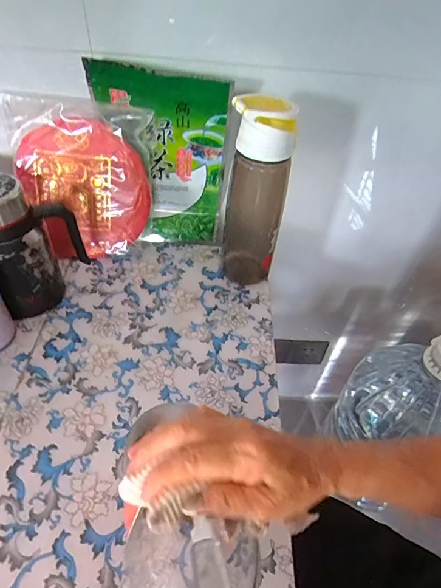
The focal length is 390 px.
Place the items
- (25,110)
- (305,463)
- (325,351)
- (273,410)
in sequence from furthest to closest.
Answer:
(325,351)
(25,110)
(273,410)
(305,463)

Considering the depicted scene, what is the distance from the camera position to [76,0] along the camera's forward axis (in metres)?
0.421

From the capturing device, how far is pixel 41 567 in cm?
32.8

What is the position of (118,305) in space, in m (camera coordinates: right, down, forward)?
(-0.138, 0.015, 0.530)

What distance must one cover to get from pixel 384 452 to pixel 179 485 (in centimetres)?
16.1

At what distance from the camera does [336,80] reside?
0.485 meters

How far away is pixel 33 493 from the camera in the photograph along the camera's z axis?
365 millimetres

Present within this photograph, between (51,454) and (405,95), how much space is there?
593 mm

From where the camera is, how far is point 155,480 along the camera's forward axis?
0.252m

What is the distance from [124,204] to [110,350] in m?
0.205

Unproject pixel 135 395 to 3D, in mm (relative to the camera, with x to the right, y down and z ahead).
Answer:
(-95, 114, 441)

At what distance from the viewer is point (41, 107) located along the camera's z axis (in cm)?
48.7

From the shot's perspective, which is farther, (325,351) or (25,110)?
(325,351)

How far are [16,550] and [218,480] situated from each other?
0.705ft

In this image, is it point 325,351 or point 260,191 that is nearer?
point 260,191

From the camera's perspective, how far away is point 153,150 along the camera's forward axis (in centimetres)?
54.6

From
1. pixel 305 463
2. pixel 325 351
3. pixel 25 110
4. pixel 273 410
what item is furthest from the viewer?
pixel 325 351

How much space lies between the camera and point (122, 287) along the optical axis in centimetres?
55.2

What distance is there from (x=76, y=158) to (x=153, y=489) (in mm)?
429

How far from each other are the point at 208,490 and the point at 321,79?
0.485m

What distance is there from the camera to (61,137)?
0.507 meters

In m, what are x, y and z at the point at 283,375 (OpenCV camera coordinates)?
(0.157, 0.203, 0.986)

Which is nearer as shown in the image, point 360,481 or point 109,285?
point 360,481
